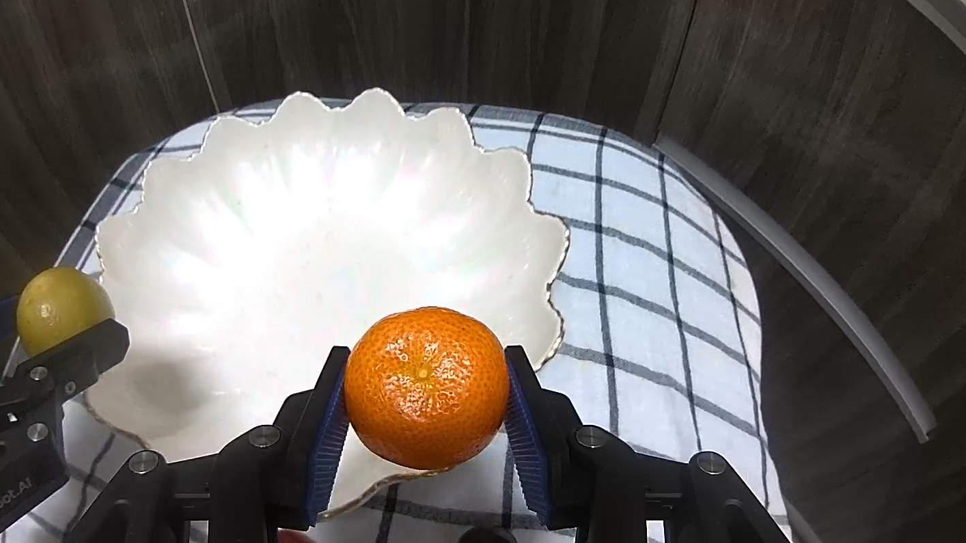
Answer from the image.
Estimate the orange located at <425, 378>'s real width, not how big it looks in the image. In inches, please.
Probably around 1.5 in.
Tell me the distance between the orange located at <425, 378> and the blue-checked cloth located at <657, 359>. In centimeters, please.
approx 20.0 cm
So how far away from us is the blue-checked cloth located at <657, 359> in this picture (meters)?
That's 0.224 m.
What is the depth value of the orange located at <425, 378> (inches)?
About 3.5 in.
